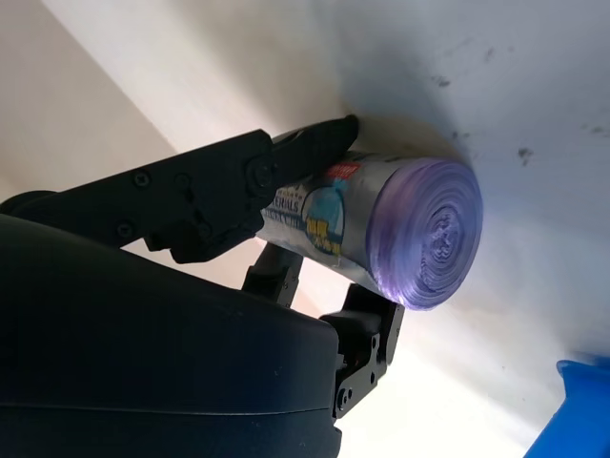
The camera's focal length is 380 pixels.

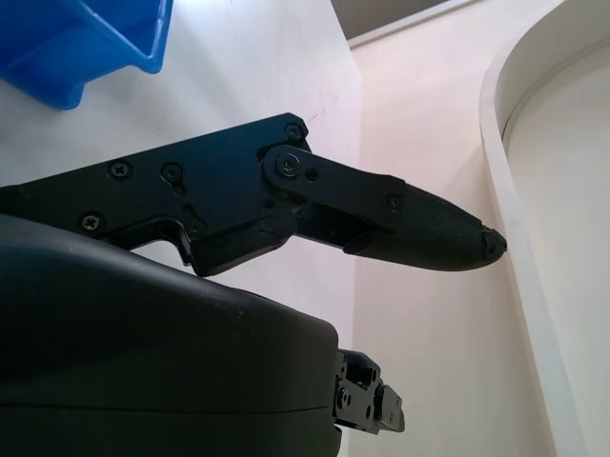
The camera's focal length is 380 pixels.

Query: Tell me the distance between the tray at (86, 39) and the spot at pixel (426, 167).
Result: 65.0 cm
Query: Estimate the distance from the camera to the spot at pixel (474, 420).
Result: 50.1 cm
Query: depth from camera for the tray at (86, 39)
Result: 16.7 cm
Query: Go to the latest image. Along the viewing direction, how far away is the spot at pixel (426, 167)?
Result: 73.0 cm
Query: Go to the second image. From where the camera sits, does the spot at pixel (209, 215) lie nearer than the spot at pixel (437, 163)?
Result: yes
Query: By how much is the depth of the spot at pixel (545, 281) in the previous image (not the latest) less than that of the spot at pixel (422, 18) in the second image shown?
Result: 81.7 cm
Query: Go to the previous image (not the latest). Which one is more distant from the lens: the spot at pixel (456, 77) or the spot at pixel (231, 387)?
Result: the spot at pixel (456, 77)
